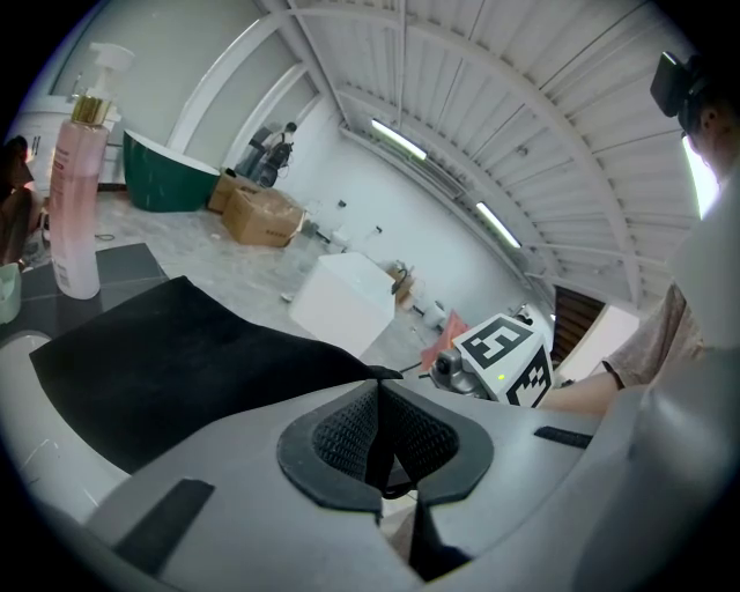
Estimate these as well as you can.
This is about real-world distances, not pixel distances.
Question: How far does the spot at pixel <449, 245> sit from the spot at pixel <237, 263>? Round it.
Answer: about 4.3 m

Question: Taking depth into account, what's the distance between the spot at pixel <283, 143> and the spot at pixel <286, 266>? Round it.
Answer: about 2.2 m

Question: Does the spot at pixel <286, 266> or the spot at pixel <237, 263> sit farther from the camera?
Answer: the spot at pixel <286, 266>

